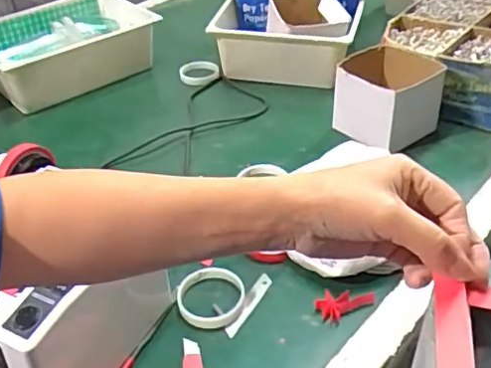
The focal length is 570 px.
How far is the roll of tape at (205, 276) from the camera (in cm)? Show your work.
Endpoints: (175, 298), (245, 298)
True size ≈ 8.7 cm
Apparent size = 245 - 175 = 70 px
Distance = focal length × true size / apparent size = 570 × 8.7 / 70 = 70.8 cm
